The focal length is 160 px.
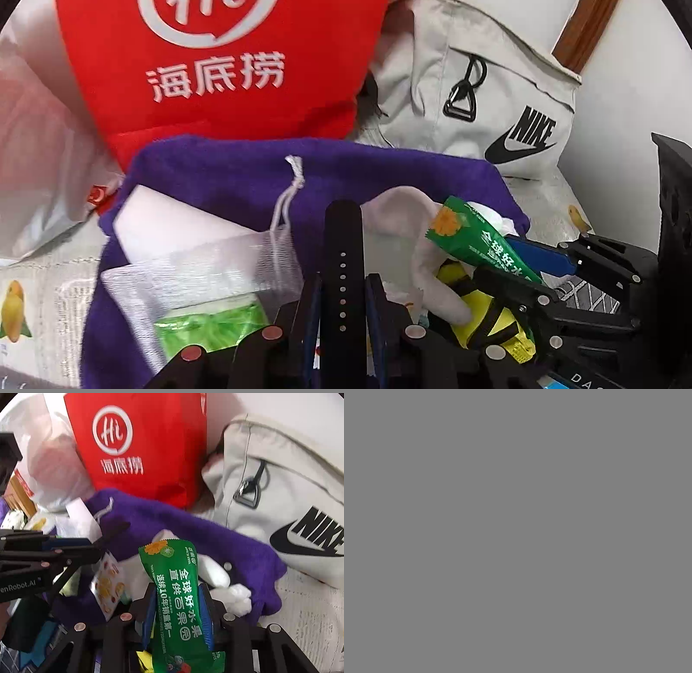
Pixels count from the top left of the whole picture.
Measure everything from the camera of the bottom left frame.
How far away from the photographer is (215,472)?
20.9 cm

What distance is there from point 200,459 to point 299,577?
0.795 feet

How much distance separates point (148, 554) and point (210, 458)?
195 millimetres

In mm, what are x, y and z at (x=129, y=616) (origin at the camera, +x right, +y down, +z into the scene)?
(-24, 46, 74)

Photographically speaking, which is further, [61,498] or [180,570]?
[61,498]

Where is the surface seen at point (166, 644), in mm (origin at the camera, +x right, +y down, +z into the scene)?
(-5, 79, 90)

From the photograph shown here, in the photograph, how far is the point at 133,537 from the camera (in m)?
0.238

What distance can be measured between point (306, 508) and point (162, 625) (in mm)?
192

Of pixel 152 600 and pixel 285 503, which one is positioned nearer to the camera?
pixel 152 600

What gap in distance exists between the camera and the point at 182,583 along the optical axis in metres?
0.115

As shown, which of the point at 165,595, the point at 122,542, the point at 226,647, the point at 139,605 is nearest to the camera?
the point at 226,647

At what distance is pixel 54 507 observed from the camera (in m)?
0.299

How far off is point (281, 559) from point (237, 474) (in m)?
0.127

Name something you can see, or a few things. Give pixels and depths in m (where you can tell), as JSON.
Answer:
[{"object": "white plastic bag", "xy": [46, 459]}, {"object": "lemon-print cloth", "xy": [325, 615]}, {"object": "grey sling bag", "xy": [300, 497], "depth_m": 0.128}]

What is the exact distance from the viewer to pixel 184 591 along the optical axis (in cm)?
11.2

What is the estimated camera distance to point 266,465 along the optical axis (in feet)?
0.482

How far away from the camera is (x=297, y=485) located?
12.8 cm

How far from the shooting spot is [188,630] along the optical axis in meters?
0.097
